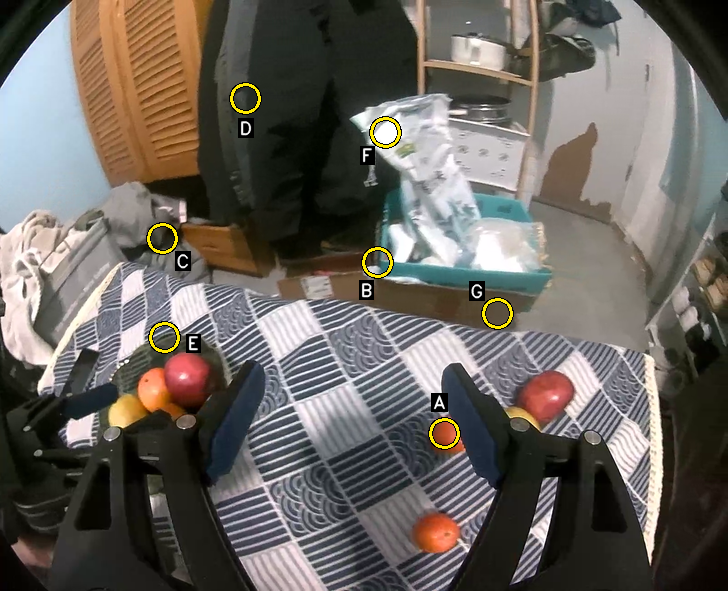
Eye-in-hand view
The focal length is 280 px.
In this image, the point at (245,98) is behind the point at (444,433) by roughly 17.9 centimetres.
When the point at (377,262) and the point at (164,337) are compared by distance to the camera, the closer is the point at (164,337).
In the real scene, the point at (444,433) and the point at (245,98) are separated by 65.4 centimetres, point to point.
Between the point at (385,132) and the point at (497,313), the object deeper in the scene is the point at (497,313).
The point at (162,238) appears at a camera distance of 80.9 centimetres.
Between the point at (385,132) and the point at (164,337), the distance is 49.8 centimetres.
